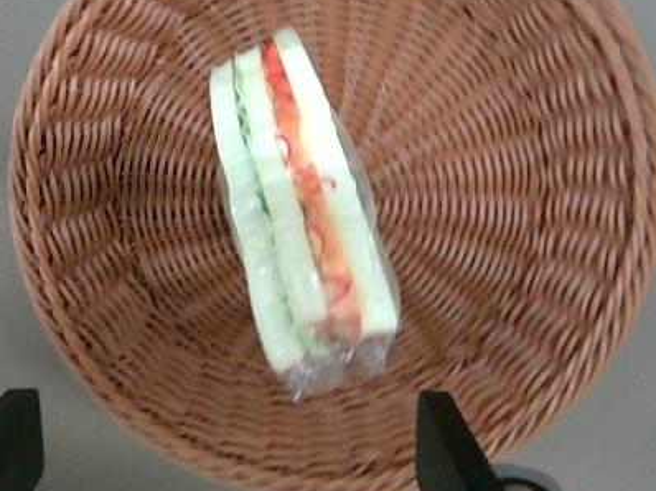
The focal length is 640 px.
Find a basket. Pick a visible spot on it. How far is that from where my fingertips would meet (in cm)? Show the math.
Where the fingertips would meet: at (234, 401), depth ≈ 16.3 cm
Basket: at (483, 68), depth ≈ 30.7 cm
Forward = object depth - fingertip depth = 30.7 - 16.3 = 14.4 cm
Right of the fingertips ≈ 11.0 cm
Down from the fingertips ≈ -11.4 cm
Straight-line distance = sqrt(forward^2 + right^2 + down^2) = sqrt(14.4^2 + 11.0^2 + (-11.4)^2) = 21.4 cm
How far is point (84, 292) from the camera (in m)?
0.310
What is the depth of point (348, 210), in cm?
23.6
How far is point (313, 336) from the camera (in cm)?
21.8
